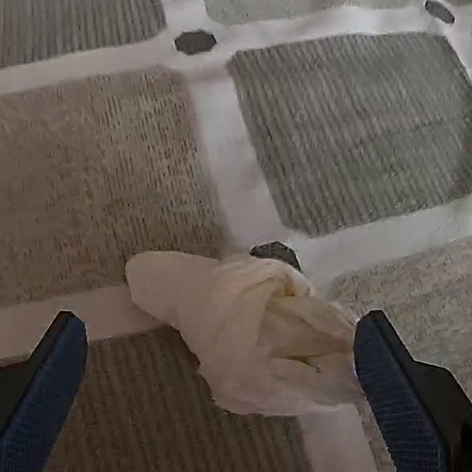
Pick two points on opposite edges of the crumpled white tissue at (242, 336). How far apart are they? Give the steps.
Physical size: about 4.3 cm
Edges: (240, 415), (246, 254)
Size in the image = sqrt((246 - 240)^2 + (415 - 254)^2) = 161 px
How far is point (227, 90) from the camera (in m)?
0.185
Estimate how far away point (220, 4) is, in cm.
21.0
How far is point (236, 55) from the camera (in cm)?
19.5
